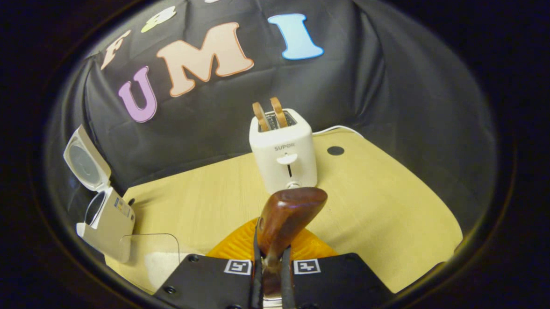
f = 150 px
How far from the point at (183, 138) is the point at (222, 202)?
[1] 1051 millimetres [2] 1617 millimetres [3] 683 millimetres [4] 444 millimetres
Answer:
[4]
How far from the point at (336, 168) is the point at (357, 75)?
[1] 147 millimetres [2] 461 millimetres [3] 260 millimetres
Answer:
[2]
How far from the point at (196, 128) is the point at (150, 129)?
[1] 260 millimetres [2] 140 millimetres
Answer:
[1]
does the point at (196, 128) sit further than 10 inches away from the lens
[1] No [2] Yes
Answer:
[2]
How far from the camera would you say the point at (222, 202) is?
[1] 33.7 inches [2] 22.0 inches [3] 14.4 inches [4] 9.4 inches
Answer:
[3]
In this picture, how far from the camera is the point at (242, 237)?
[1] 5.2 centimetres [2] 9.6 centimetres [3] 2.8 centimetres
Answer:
[2]
